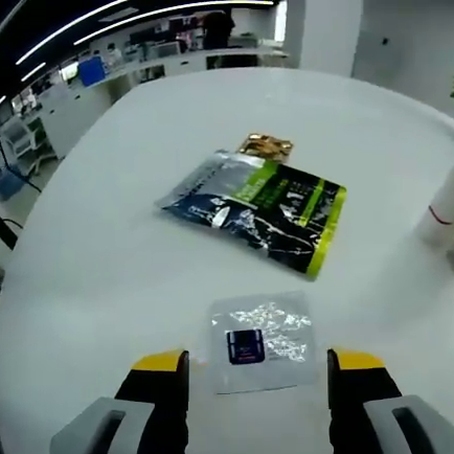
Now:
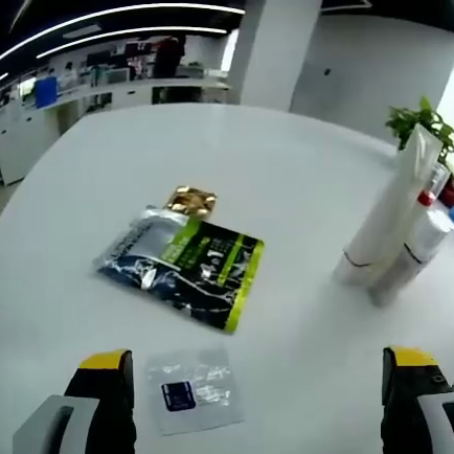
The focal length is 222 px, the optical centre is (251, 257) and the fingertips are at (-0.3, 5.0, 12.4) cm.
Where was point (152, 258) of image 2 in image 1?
[225, 196]
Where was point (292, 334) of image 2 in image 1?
[376, 287]
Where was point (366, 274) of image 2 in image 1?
[448, 234]
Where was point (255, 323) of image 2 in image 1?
[338, 272]
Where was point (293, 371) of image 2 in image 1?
[375, 329]
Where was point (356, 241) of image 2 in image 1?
[441, 194]
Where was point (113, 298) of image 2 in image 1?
[180, 238]
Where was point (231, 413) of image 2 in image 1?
[306, 372]
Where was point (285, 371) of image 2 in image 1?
[367, 328]
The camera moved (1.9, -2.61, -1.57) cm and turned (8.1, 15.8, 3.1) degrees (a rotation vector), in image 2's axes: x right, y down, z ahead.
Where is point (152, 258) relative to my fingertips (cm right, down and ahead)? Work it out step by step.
Same point in image 1: (225, 196)
Lens distortion: small
Corrected for the turn = (225, 196) rotated by (-8.1, -15.8, -3.1) degrees = (158, 229)
Parallax in y = 229 - 258 = -29 px
Pixels from centre = 229 - 257 = -28 px
Depth = (focal length * move down - pixels from centre * move ahead) / parallax = (222 * (-2.61) - (-28) * (-1.57)) / (-29) = (-579.42 - 43.96) / (-29) = -623.38 / (-29) = 21.5 cm
Right of the camera ≈ -10.3 cm
Down from the camera ≈ 0.1 cm
Offset = (right, down, depth) - fingertips = (-10.3, 0.1, 21.5) - (-0.3, 5.0, 12.4) = (-10.0, -4.9, 9.1) cm
If I closed now, would that point be between the fingertips? no
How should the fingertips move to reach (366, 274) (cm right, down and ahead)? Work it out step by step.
Same point in image 1: (448, 234)
Lens distortion: too large to triangulate
Depth by eye ≈ 22.4 cm
Right of the camera ≈ 12.9 cm
Down from the camera ≈ 1.9 cm
Offset = (right, down, depth) - fingertips = (12.9, 1.9, 22.4) - (-0.3, 5.0, 12.4) = (13.2, -3.1, 10.0) cm
If I closed now, would that point be between the fingertips? no
